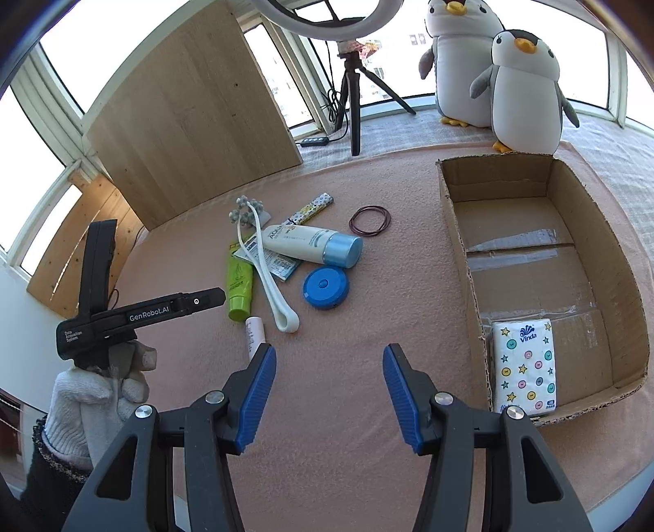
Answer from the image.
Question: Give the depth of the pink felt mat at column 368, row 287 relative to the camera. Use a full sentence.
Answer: As far as I can tell, the pink felt mat at column 368, row 287 is 26 centimetres from the camera.

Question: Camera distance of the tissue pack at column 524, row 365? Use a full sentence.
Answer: From the lens, the tissue pack at column 524, row 365 is about 13 centimetres away.

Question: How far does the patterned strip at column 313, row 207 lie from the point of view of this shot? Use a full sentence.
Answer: The camera is separated from the patterned strip at column 313, row 207 by 35 centimetres.

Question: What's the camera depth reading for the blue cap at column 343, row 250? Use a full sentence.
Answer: The distance from the camera to the blue cap at column 343, row 250 comes out to 26 centimetres.

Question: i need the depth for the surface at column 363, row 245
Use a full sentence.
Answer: From the lens, the surface at column 363, row 245 is about 29 centimetres away.

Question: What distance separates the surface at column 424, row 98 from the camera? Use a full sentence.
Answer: The distance between the lens and the surface at column 424, row 98 is 42 centimetres.

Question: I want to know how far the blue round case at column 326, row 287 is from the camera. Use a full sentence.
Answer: The picture puts the blue round case at column 326, row 287 at a depth of 27 centimetres.

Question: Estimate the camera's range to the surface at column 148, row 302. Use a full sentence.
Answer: Seen from the camera, the surface at column 148, row 302 lies at a depth of 16 centimetres.

